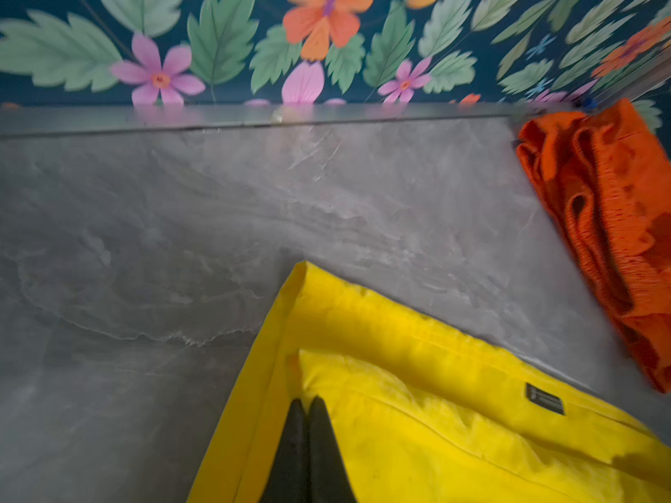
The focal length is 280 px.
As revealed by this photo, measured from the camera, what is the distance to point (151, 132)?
0.650ft

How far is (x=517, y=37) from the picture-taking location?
32.6 centimetres

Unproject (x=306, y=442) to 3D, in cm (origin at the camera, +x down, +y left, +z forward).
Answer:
(4.6, 0.8, 7.2)

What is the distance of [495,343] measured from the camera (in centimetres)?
26.7

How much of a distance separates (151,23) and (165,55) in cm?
2.1

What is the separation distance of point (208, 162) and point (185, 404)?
0.158m

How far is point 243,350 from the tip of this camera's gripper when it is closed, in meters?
0.100

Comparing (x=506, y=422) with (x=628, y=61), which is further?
(x=628, y=61)

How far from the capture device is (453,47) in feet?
0.989

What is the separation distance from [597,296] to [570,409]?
0.139m

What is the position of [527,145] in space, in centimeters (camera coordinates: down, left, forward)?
(-12.1, -23.1, 36.7)

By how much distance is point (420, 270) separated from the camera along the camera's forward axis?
25.8 cm

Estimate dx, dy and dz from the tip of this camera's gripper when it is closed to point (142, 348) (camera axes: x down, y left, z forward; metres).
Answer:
(0.002, 0.106, 0.063)

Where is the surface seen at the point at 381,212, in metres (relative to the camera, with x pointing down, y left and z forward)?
(-0.033, -0.039, 0.260)

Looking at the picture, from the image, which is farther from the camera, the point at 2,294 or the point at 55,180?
the point at 55,180

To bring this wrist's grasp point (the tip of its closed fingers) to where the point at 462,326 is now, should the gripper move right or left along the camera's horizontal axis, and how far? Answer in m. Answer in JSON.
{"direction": "right", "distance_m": 0.119}

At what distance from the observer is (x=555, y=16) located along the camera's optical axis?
32.1 centimetres

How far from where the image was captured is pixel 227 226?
0.199m

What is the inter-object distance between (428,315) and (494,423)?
0.276 feet

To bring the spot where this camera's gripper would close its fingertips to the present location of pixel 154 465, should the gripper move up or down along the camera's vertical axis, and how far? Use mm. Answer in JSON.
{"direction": "down", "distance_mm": 57}

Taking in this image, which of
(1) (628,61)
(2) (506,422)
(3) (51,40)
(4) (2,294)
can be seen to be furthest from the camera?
(1) (628,61)

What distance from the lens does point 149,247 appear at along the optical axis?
0.174 meters

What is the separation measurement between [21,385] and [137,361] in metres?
0.053

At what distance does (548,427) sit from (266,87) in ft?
1.214

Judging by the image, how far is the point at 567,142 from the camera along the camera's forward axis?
37.7 centimetres

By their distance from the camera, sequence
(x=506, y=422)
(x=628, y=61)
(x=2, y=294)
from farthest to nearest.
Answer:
(x=628, y=61) → (x=506, y=422) → (x=2, y=294)

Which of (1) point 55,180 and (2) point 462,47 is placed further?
(2) point 462,47
